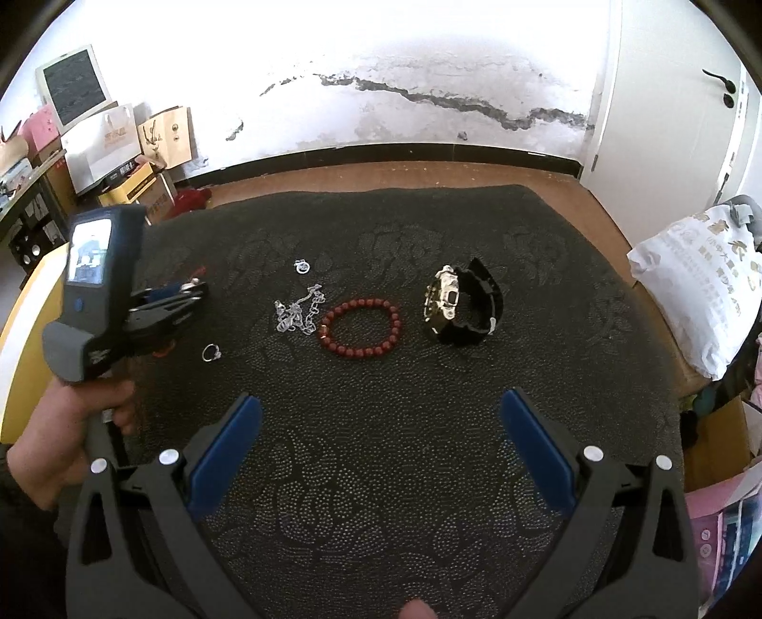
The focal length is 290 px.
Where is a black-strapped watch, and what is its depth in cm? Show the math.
Position in the image: (475, 280)
Edges: (439, 271), (484, 337)
Span in pixels = sqrt((484 - 439)**2 + (337 - 271)**2) = 80 px
True span ~ 6.1 cm
Distance from the camera = focal length * true span / span in pixels = 290 * 6.1 / 80 = 22.1 cm
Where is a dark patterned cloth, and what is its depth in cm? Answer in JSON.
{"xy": [382, 486], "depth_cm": 16.9}
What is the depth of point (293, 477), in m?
0.174
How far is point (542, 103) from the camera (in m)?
1.062
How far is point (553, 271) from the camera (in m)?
0.281
